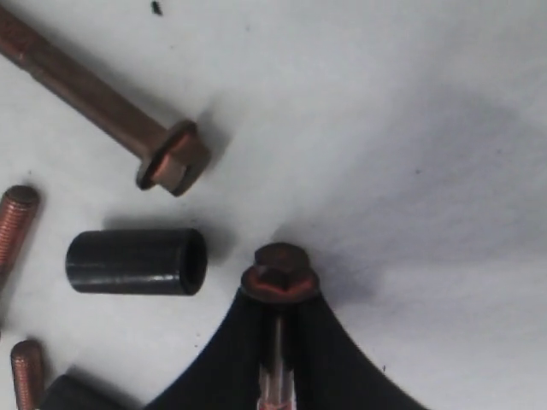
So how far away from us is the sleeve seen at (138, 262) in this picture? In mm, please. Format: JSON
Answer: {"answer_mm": 110}
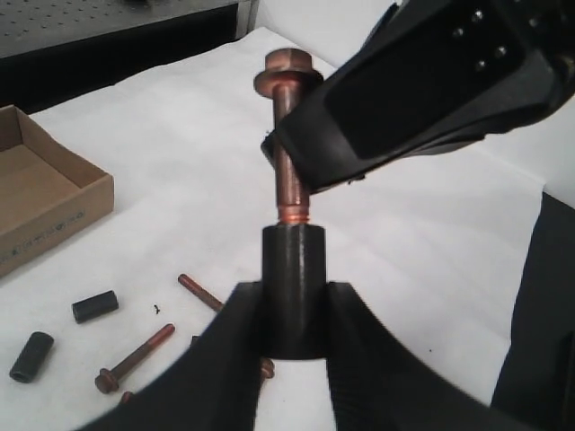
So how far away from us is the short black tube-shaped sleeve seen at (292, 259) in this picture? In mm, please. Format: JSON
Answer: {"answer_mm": 113}
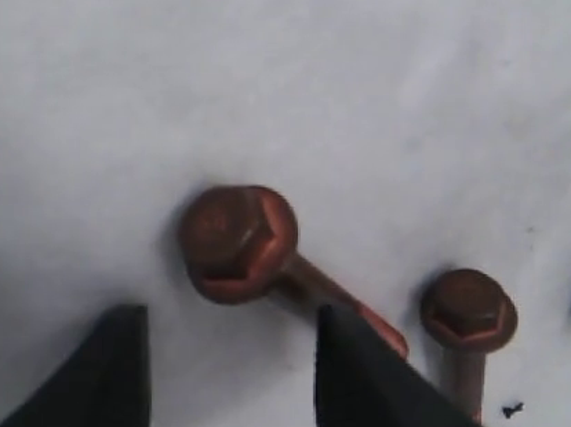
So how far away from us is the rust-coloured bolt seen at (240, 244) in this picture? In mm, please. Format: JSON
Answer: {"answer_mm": 105}
